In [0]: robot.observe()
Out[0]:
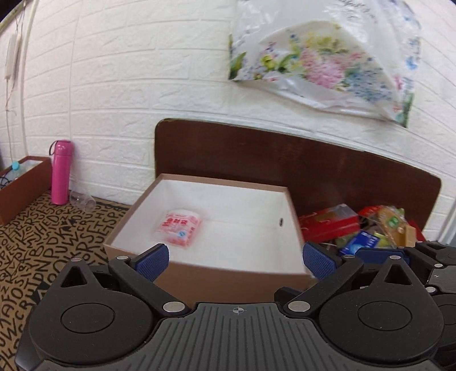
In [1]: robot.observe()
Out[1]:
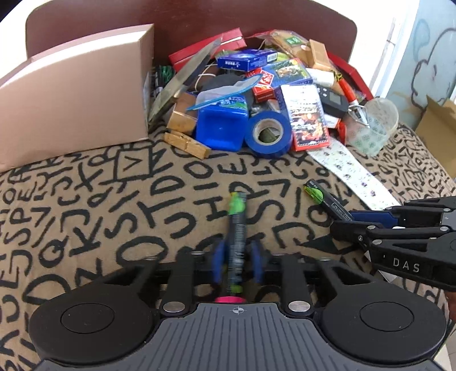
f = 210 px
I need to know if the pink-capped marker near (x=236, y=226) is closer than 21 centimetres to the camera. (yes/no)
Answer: Yes.
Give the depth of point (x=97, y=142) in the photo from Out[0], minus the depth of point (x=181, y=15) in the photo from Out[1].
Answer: 19.8 centimetres.
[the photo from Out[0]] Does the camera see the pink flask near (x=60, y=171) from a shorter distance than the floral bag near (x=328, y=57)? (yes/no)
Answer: No.
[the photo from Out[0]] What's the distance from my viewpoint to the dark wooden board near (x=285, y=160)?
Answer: 48.6 centimetres.
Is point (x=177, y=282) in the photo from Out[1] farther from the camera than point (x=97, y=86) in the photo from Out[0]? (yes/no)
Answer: No.
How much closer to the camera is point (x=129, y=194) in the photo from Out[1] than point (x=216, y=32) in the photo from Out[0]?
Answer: 19.5 centimetres.
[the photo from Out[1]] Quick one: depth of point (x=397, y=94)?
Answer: 66.2 centimetres.
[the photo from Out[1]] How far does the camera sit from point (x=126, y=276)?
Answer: 7.7 centimetres.
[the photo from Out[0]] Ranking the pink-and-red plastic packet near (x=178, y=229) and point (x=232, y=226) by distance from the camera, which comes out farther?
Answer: Point (x=232, y=226).
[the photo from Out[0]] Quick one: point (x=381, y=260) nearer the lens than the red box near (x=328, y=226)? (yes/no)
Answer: Yes.
